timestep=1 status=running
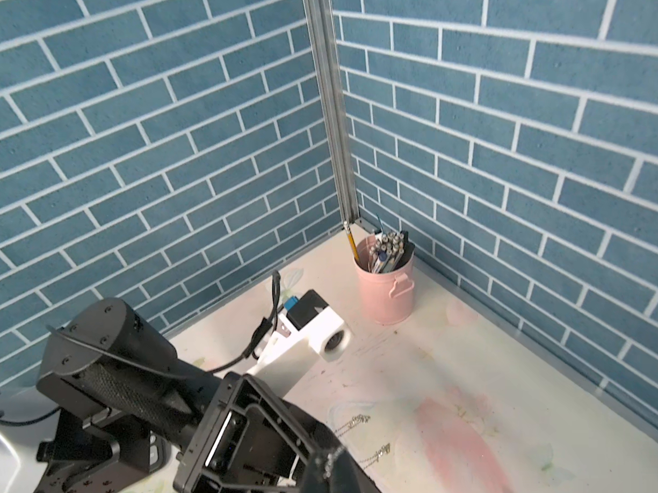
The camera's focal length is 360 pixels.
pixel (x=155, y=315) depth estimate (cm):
71
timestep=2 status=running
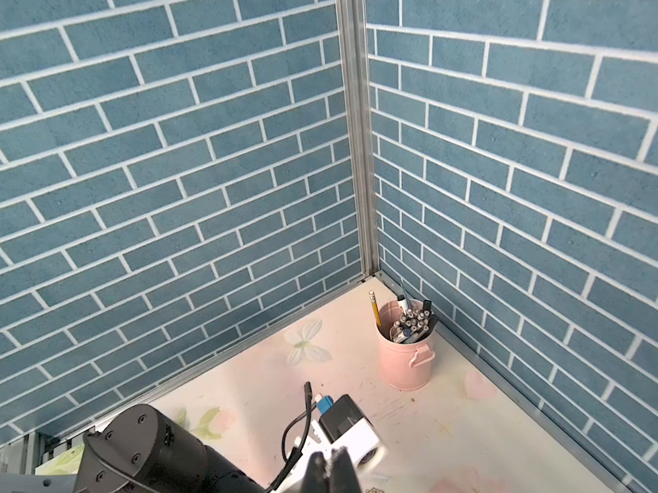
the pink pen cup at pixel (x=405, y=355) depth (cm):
55
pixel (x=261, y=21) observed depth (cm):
54
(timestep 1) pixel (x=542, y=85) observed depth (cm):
39
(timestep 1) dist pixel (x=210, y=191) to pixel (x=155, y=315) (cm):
26
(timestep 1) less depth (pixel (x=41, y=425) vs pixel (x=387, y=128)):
pixel (x=41, y=425)
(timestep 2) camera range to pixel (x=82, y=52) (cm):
44
